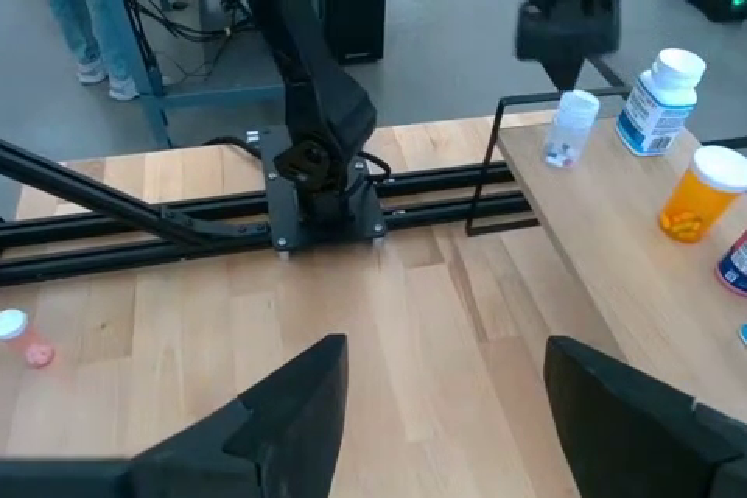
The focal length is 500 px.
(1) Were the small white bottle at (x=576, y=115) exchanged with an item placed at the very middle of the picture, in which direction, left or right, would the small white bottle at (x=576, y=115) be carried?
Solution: left
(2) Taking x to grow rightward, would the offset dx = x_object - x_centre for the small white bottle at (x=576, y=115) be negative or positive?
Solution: positive
